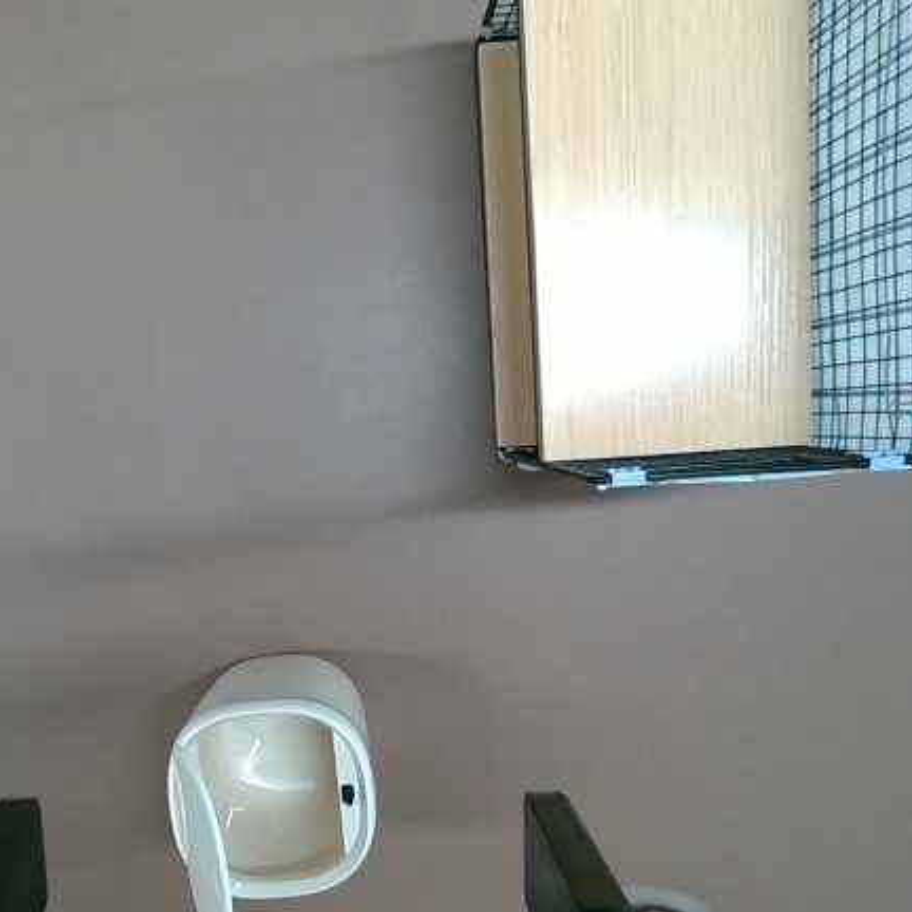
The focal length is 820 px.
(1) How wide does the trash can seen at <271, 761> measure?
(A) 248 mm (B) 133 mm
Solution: B
